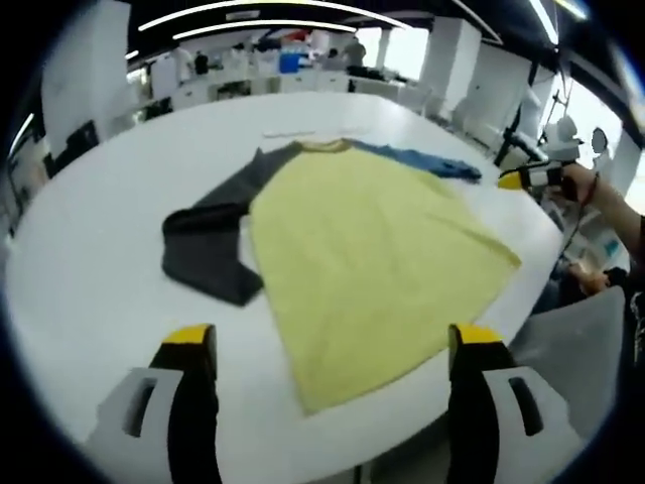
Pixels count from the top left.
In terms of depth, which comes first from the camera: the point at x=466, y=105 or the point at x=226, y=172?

the point at x=226, y=172

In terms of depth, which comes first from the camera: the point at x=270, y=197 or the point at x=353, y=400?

the point at x=353, y=400

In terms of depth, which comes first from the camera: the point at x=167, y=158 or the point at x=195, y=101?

the point at x=167, y=158

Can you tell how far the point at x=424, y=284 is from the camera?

0.222 meters

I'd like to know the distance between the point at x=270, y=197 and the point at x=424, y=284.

0.233 meters

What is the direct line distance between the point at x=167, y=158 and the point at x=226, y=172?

0.212 meters

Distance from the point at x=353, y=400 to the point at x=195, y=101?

2.428 meters

